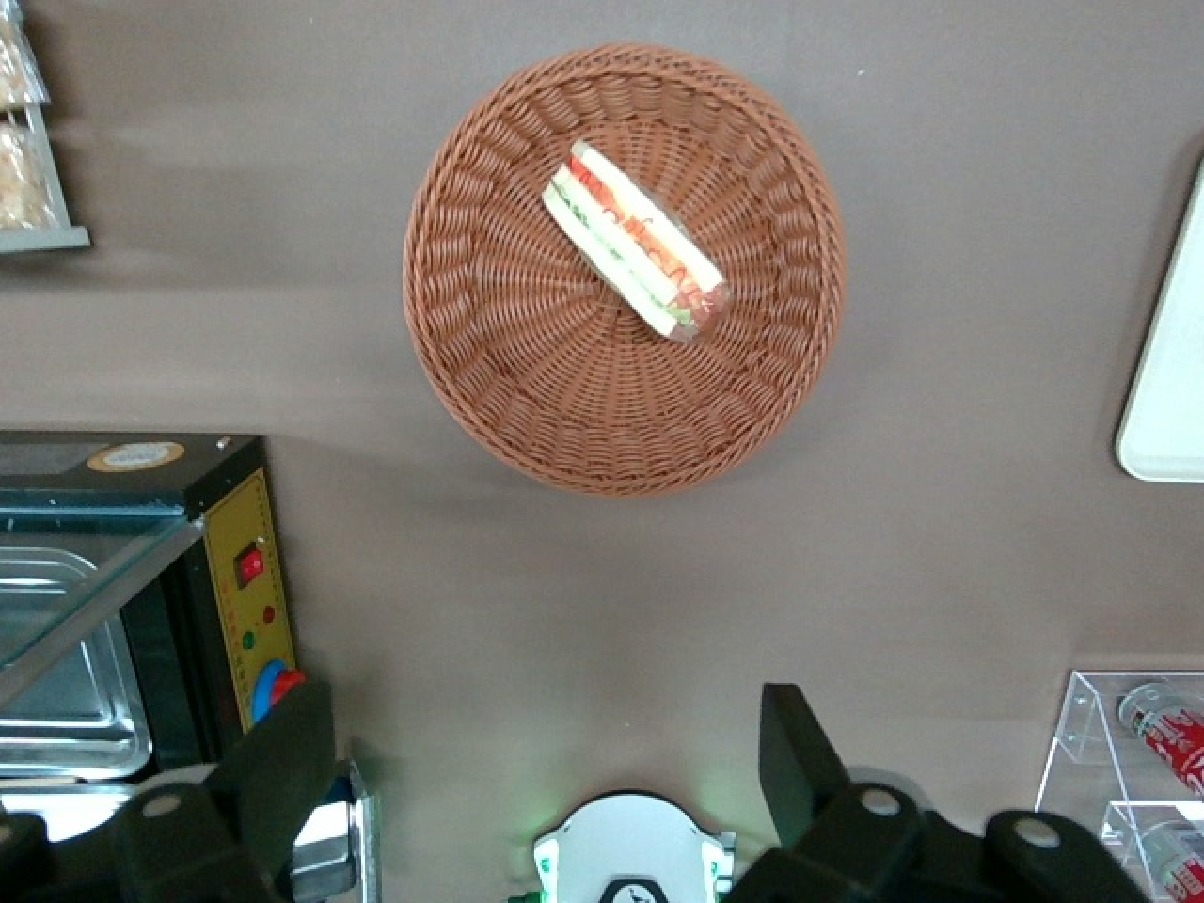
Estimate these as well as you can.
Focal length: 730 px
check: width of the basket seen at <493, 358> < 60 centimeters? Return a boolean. true
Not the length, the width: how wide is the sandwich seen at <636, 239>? around 5.4 centimeters
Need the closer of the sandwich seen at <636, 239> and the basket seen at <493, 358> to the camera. the sandwich
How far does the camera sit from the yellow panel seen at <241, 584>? around 53.4 centimeters
